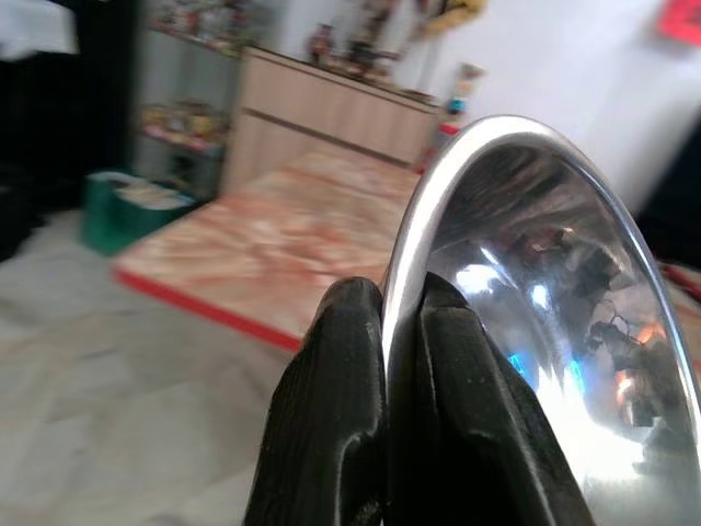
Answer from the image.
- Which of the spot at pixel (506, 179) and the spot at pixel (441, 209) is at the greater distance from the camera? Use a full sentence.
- Depth comparison of the spot at pixel (506, 179) and the spot at pixel (441, 209): the farther is the spot at pixel (506, 179).
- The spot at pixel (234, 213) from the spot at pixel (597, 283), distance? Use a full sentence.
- The distance separating the spot at pixel (234, 213) and the spot at pixel (597, 283) is roughly 0.472 m.
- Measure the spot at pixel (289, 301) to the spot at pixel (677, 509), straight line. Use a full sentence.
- The spot at pixel (289, 301) and the spot at pixel (677, 509) sit about 0.322 m from each other.
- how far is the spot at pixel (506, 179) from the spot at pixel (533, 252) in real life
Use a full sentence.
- The spot at pixel (506, 179) lies at a distance from the spot at pixel (533, 252) of about 0.044 m.
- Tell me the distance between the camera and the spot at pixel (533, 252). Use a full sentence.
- Seen from the camera, the spot at pixel (533, 252) lies at a depth of 0.168 m.
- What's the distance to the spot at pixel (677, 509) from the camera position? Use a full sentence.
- The distance from the camera to the spot at pixel (677, 509) is 0.158 m.
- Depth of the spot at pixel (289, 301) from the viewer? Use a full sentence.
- The camera is separated from the spot at pixel (289, 301) by 0.424 m.
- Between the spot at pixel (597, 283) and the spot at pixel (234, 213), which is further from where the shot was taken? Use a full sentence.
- Comparing how far the spot at pixel (234, 213) and the spot at pixel (597, 283) are from the camera, the farther is the spot at pixel (234, 213).
